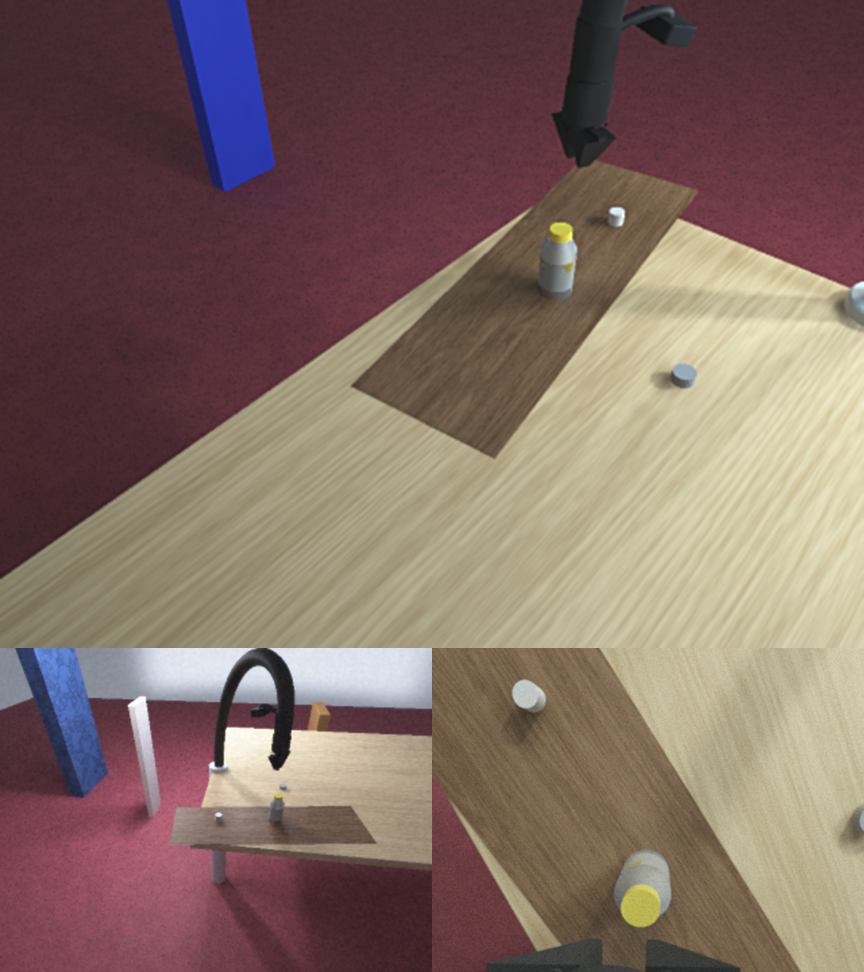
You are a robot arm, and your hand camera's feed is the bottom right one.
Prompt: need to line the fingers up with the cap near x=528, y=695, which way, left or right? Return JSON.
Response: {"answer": "left"}

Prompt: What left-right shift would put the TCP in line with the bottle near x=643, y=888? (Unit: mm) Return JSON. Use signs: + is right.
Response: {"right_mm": 7}

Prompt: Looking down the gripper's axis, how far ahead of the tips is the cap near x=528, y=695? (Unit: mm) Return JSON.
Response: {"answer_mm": 179}

